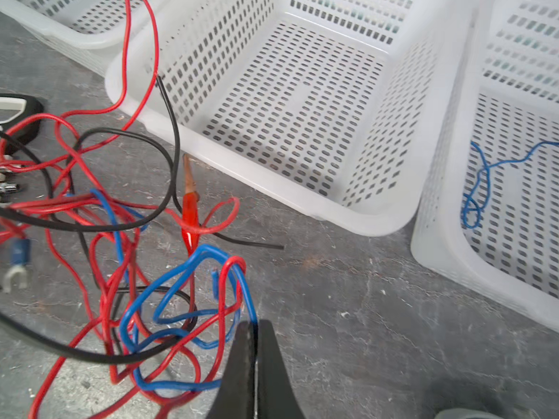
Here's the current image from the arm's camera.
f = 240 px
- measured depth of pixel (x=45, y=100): 28.6 centimeters.
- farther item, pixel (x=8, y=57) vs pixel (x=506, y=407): Pixel (x=8, y=57).
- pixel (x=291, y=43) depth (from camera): 35.7 centimeters.
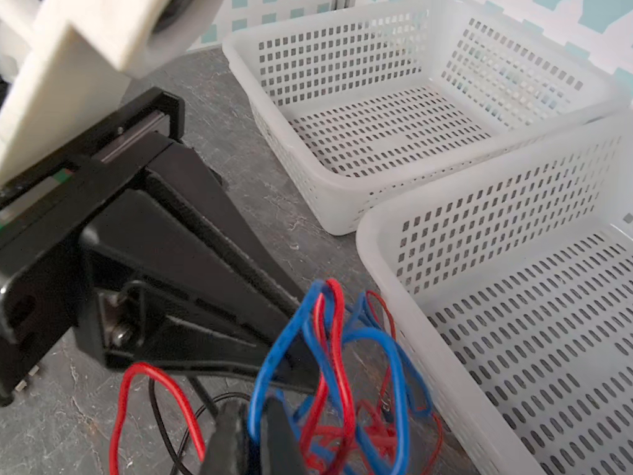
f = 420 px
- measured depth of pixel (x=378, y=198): 33.1 centimeters.
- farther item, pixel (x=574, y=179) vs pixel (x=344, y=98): Pixel (x=344, y=98).
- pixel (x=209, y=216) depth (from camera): 12.5 centimeters.
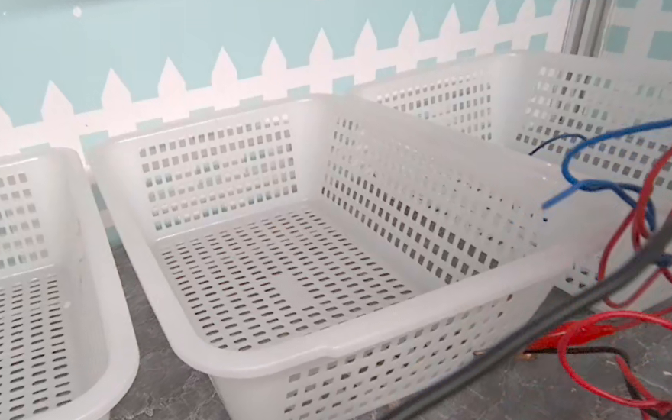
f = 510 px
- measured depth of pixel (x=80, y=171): 40.0 centimeters.
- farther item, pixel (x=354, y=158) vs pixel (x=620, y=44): Pixel (x=620, y=44).
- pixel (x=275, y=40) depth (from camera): 58.3 centimeters.
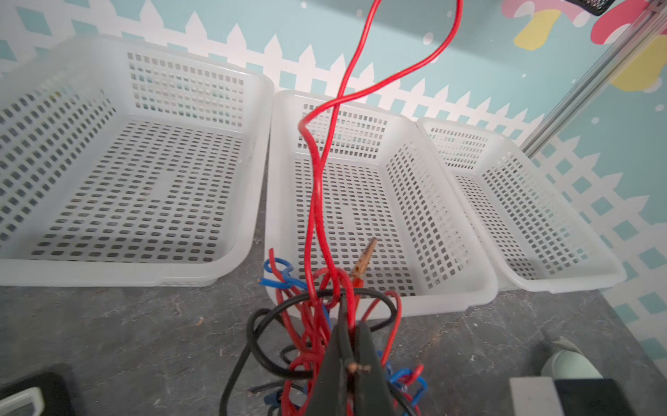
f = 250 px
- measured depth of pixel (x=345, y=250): 38.2 centimeters.
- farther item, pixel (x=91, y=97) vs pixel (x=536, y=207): Pixel (x=536, y=207).
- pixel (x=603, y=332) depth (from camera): 42.1 centimeters.
